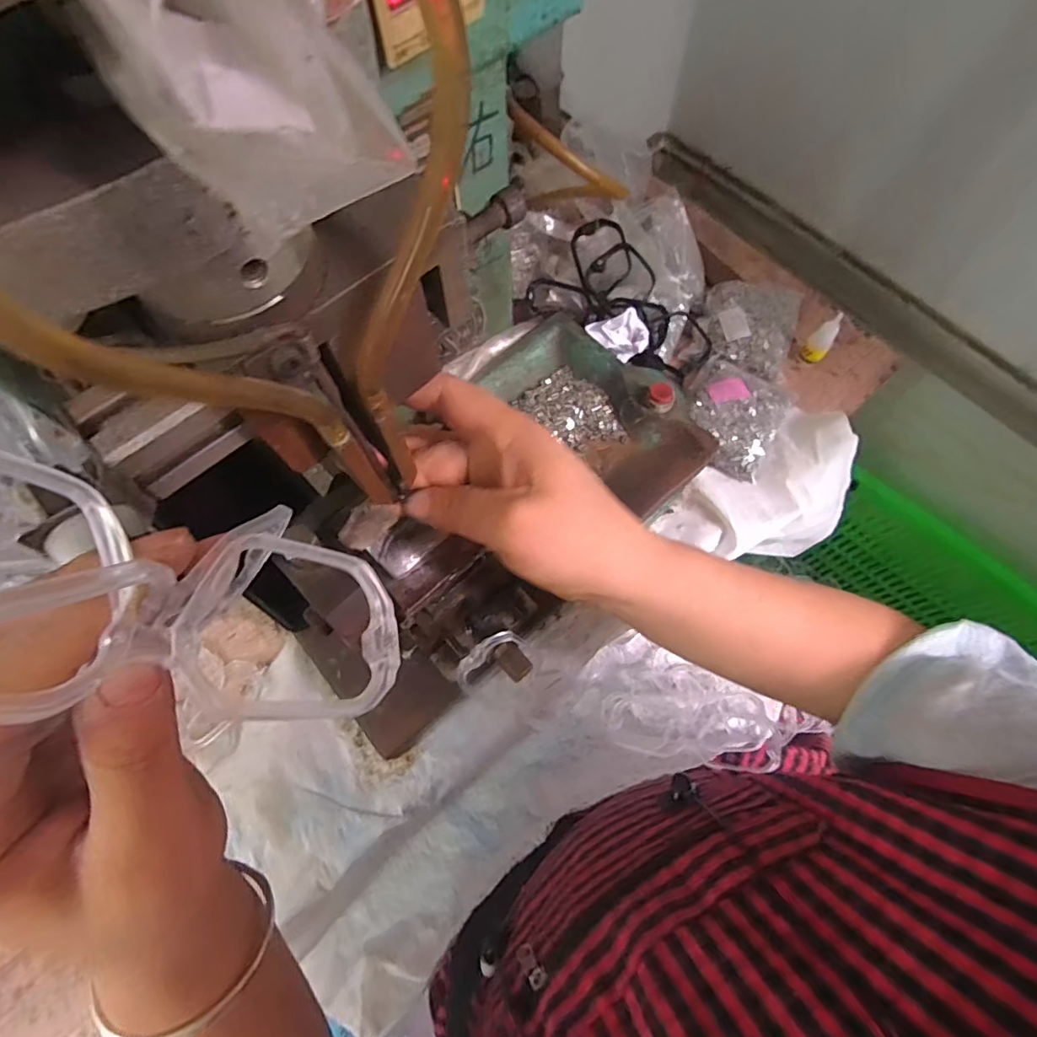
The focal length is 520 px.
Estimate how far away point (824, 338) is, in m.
0.631
